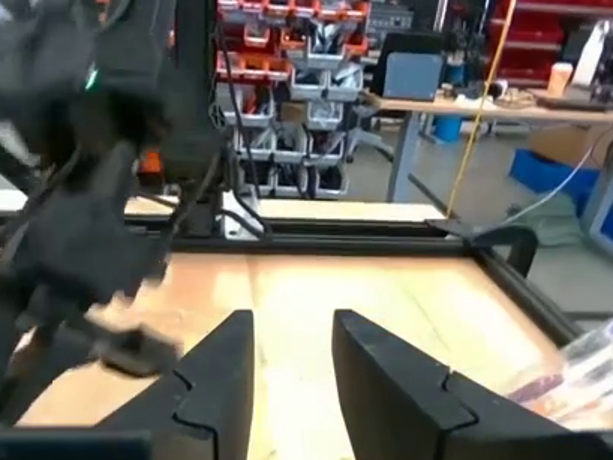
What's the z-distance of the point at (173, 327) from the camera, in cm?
around 45.9 cm
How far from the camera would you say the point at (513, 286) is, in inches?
around 23.5 in
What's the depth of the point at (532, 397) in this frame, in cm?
around 30.5 cm
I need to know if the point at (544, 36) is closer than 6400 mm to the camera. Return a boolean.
true
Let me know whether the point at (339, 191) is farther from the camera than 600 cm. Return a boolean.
false
